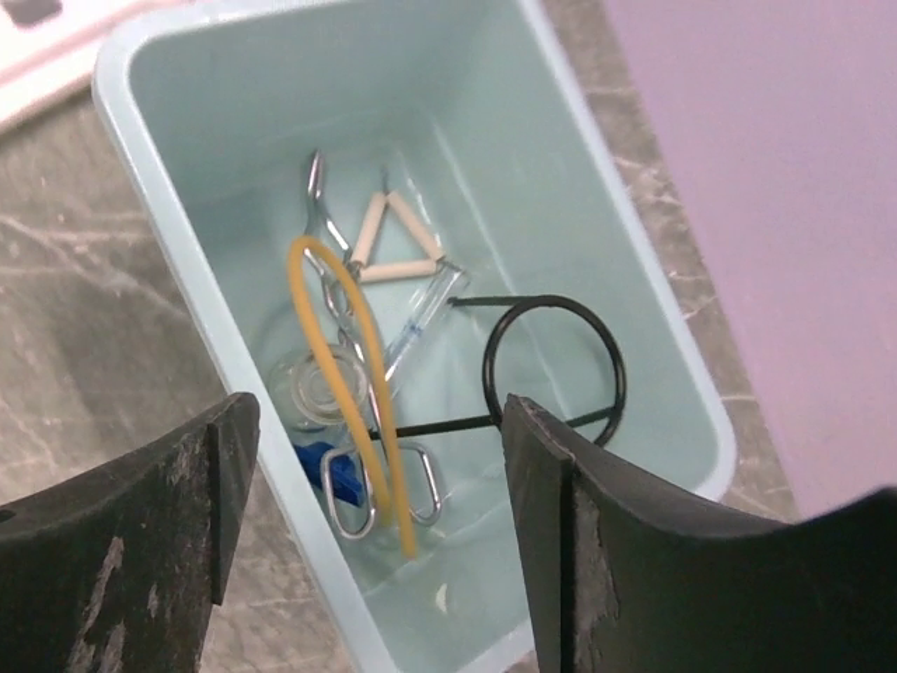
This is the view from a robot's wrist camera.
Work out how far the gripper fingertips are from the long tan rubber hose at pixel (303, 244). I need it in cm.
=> 18.9cm
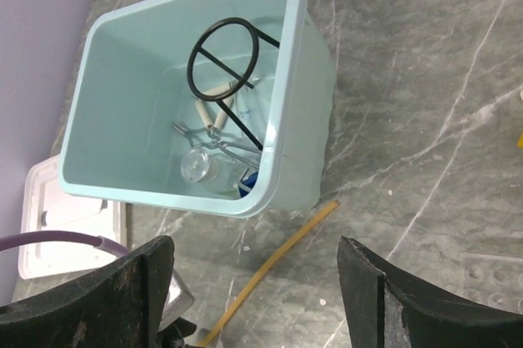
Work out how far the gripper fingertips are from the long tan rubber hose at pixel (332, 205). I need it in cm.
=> 25.1cm
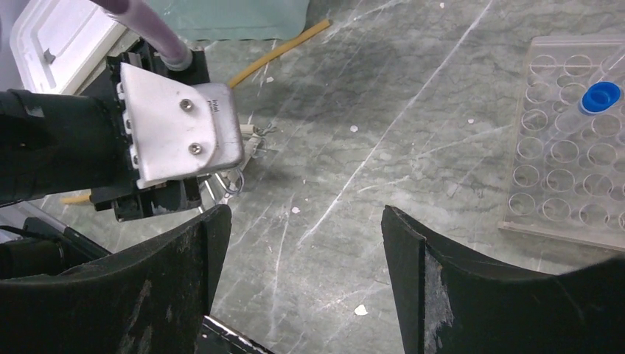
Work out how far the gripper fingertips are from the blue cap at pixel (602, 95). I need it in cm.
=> 16.0cm
